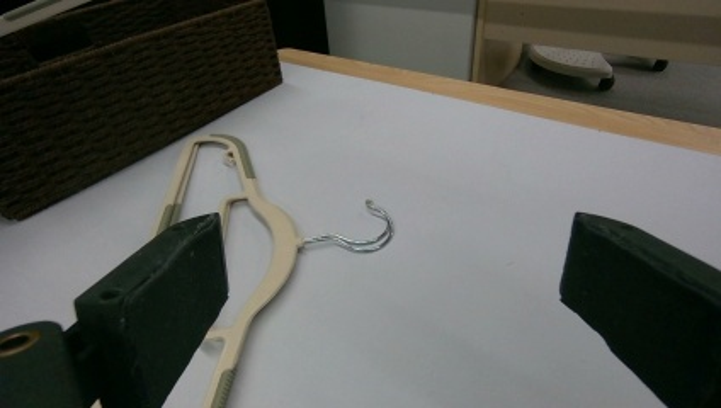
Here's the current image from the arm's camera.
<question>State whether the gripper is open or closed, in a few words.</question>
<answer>The gripper is open.</answer>
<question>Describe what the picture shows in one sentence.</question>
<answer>A beige clothes hanger with a metal hook lies on a white tabletop between the dark jaws of a gripper, with a dark brown wicker basket behind it to the left.</answer>
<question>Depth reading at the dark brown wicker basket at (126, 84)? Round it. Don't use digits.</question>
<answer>Sixteen inches.</answer>
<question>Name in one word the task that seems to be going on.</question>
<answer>Grasping</answer>
